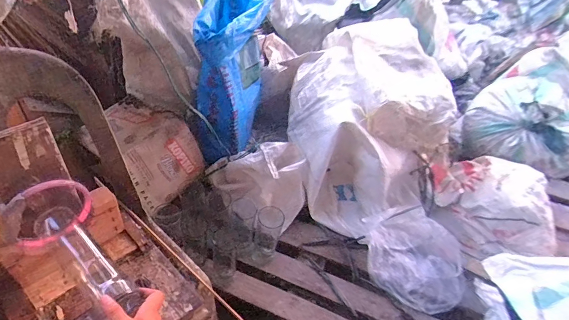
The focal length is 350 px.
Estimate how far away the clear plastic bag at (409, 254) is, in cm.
111.2
